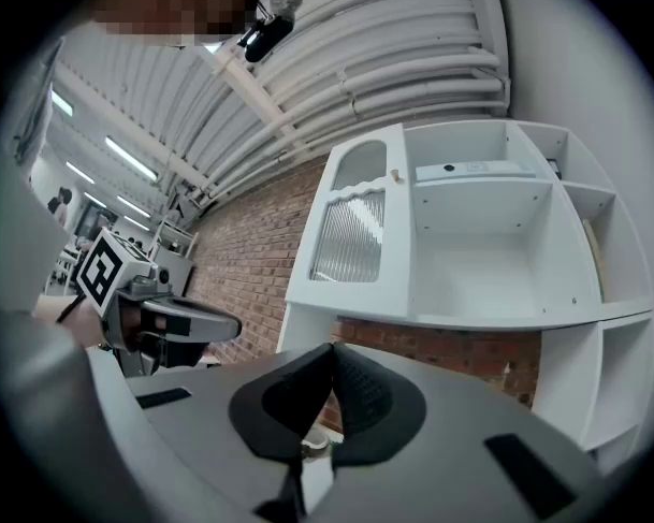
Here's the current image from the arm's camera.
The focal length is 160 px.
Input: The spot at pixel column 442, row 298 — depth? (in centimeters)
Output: Around 45.5cm.
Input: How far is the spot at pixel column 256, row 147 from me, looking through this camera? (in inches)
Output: Around 60.5in.
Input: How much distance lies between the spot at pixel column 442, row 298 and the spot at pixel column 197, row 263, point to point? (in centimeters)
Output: Around 289.8cm.
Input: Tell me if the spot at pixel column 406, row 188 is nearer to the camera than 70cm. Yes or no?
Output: Yes.
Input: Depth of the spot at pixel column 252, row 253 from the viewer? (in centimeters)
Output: Around 127.9cm.
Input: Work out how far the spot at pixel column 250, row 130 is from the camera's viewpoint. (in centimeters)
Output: Around 152.0cm.
